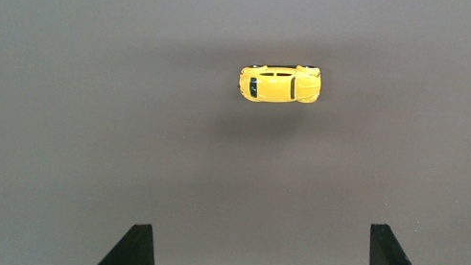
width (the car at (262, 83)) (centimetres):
5
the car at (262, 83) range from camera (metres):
0.46
